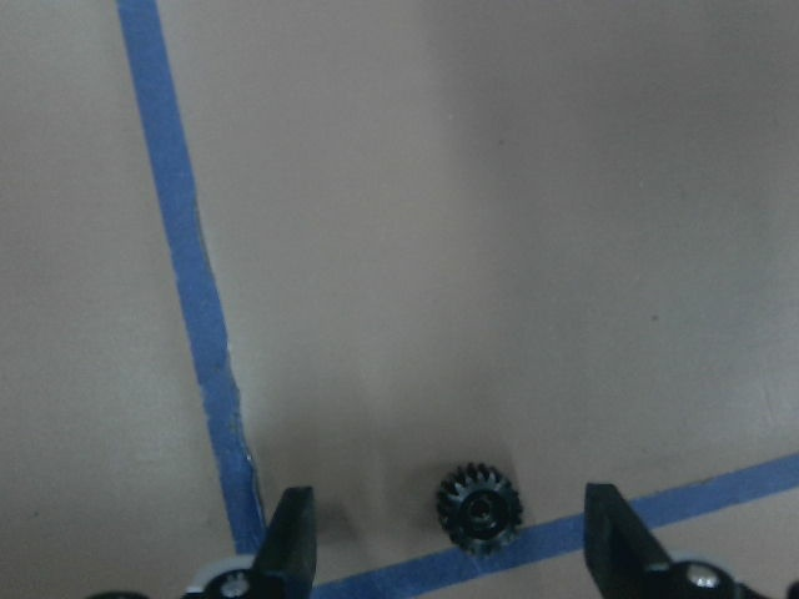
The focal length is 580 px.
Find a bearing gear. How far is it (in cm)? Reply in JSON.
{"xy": [478, 506], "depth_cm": 15.7}
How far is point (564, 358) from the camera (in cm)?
16.5
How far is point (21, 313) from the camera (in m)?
0.15
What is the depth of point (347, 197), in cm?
15.8
